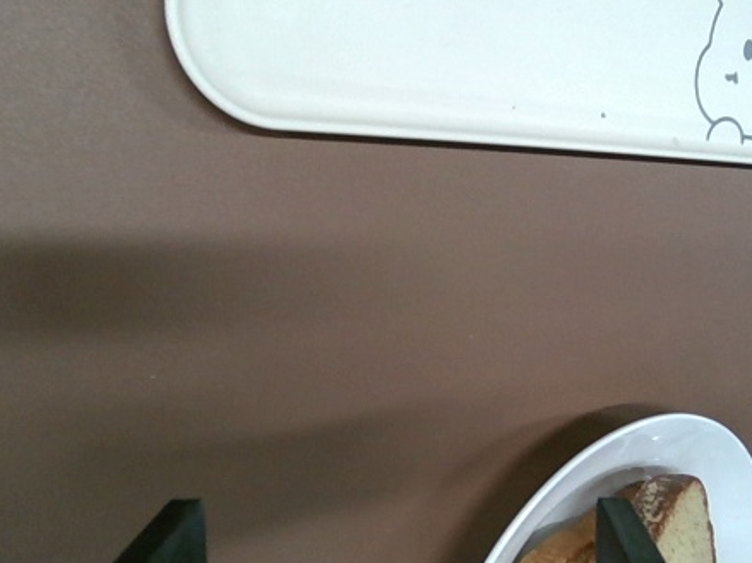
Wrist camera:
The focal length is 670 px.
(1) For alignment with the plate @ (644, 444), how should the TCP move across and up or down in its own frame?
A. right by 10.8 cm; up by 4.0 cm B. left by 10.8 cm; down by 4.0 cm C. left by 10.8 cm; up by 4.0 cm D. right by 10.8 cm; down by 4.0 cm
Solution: D.
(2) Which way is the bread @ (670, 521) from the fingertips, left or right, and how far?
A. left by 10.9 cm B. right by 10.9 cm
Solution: B.
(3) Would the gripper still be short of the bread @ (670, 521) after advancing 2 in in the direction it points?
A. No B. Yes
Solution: B.
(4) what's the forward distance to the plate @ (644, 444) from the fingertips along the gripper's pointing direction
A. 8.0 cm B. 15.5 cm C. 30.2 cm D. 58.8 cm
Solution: B.
